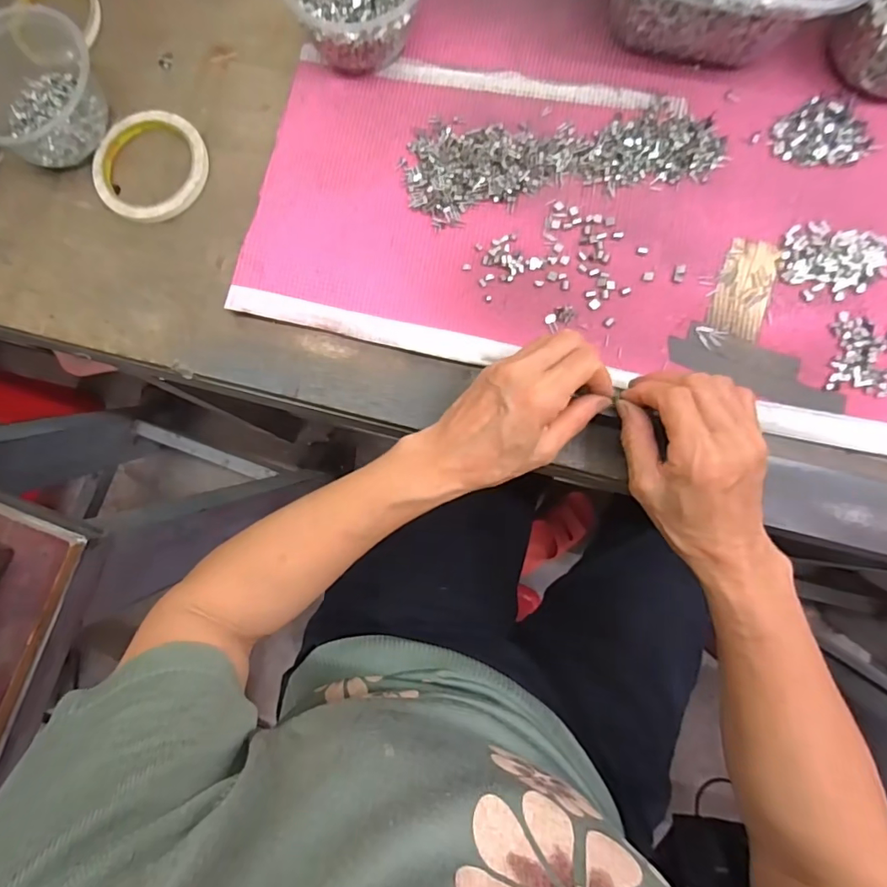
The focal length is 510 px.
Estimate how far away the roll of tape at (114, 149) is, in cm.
43.8
